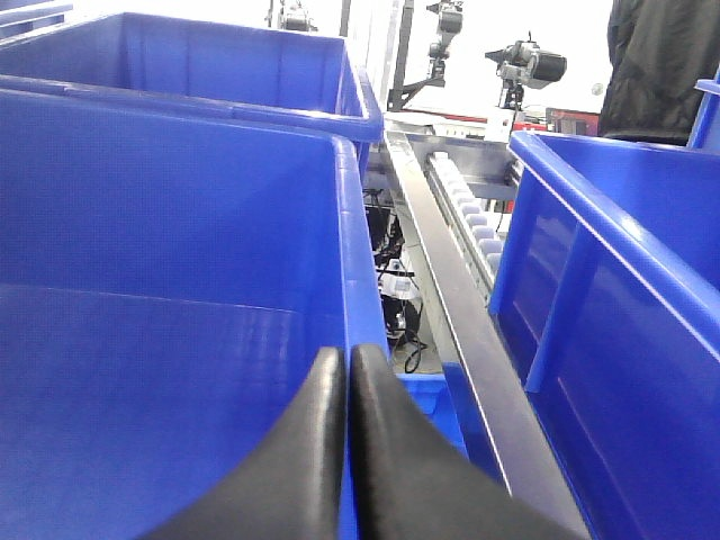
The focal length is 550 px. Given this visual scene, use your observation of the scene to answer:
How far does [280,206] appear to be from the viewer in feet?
1.406

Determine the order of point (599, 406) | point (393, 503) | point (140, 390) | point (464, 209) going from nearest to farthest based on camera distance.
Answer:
point (393, 503), point (599, 406), point (140, 390), point (464, 209)

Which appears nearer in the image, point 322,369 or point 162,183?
point 322,369

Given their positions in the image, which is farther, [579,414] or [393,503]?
[579,414]

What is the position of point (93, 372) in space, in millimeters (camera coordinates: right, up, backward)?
(-173, -87, -383)

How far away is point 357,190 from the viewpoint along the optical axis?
335 millimetres

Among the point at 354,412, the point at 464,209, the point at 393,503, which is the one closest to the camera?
the point at 393,503

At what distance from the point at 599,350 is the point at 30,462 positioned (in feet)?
1.101

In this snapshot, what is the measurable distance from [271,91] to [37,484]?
2.218 feet

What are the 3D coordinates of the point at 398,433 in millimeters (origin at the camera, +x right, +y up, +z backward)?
(8, -27, -82)

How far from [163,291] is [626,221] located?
0.345 m

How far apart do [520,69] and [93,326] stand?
5.112 ft

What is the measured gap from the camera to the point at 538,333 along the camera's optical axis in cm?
42.5

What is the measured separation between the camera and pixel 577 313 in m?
0.362

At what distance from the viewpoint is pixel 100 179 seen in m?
0.414

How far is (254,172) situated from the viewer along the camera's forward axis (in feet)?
1.367

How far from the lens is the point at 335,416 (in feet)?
0.298

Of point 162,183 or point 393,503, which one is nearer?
point 393,503

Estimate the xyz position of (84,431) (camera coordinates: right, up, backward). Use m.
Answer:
(-0.158, -0.112, -0.338)

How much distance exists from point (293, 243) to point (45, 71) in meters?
0.344

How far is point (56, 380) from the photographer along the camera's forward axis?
1.222 feet

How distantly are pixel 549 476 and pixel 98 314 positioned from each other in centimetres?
33.9

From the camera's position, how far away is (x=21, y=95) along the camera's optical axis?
387 mm
